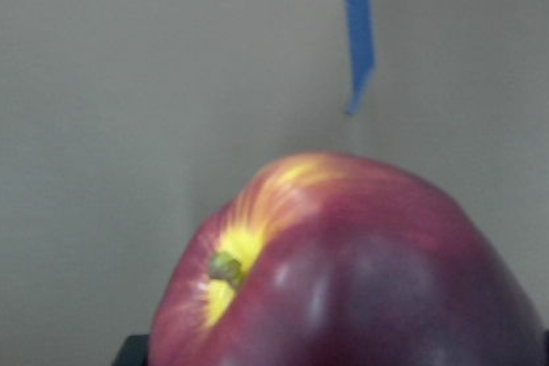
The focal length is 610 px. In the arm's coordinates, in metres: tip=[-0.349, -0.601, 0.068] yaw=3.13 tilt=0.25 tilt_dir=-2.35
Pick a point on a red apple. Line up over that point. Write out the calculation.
Red apple: pixel (340, 305)
Where the gripper would land: (345, 345)
Offset right in the picture ≈ -0.011 m
Offset up in the picture ≈ 0.020 m
Picture right, in the arm's axes = (cos(yaw), sin(yaw)) = (cos(3.13), sin(3.13)) = (-1.000, 0.012)
Picture up, in the arm's axes = (-sin(yaw), cos(yaw)) = (-0.012, -1.000)
Move = offset right · picture right + offset up · picture up = -0.011 · (-1.000, 0.012) + 0.020 · (-0.012, -1.000) = (0.011, -0.020) m
Goal = tip + move = (-0.349, -0.601) + (0.011, -0.020) = (-0.338, -0.621) m
Distance to move = √(0.011² + (-0.020)²) = 0.023 m
Lined up before the move (within 0.02 m)? 0.023 ≥ 0.02, so no
